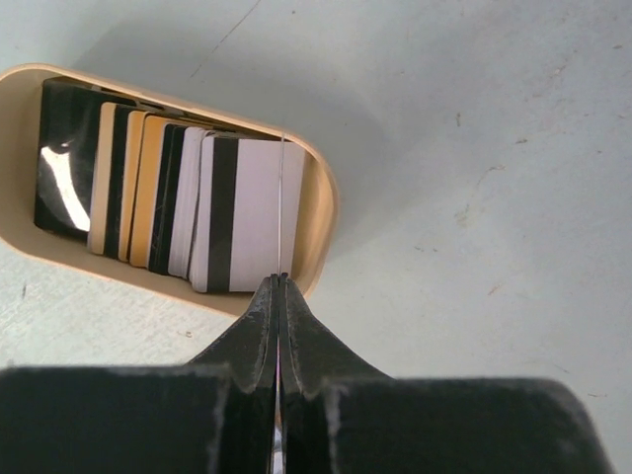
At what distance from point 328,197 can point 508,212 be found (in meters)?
0.106

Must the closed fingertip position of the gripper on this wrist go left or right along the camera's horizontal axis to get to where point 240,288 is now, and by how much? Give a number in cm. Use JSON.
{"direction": "left", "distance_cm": 3.0}

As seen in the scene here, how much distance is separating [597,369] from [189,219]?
0.271 meters

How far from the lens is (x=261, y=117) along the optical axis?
9.46 inches

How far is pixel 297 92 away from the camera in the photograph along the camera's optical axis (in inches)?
9.31

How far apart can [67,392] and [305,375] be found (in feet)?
0.141

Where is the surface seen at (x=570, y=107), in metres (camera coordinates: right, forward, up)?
(0.136, 0.238, 0.070)

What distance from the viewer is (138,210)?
229mm

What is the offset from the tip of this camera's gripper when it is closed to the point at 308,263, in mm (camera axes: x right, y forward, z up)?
(9, 92, 2)

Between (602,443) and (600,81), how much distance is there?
23.3 cm

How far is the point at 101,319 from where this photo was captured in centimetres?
27.7

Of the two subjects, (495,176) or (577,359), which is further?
(577,359)

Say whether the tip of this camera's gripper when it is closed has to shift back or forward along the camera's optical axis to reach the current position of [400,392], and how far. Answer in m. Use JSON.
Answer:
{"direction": "back", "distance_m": 0.116}

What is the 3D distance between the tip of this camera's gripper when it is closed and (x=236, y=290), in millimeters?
97

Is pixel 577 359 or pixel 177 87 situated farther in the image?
pixel 577 359

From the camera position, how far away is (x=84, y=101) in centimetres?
21.8

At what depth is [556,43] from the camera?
229mm

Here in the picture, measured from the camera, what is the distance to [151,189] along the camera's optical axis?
0.740ft

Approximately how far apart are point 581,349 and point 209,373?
30.7 cm

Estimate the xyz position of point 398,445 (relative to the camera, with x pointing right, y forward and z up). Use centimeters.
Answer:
(0.6, 3.0, -1.5)

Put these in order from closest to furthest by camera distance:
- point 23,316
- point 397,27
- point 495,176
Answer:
point 397,27, point 495,176, point 23,316

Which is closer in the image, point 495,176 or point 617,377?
point 495,176

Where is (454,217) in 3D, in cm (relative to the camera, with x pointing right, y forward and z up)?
(8.0, 25.6, 1.1)

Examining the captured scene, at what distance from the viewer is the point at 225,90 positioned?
0.775 feet

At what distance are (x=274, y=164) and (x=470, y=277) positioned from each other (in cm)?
13.9

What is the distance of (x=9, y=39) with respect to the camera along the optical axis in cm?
22.8

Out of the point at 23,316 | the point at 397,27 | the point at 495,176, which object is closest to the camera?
the point at 397,27
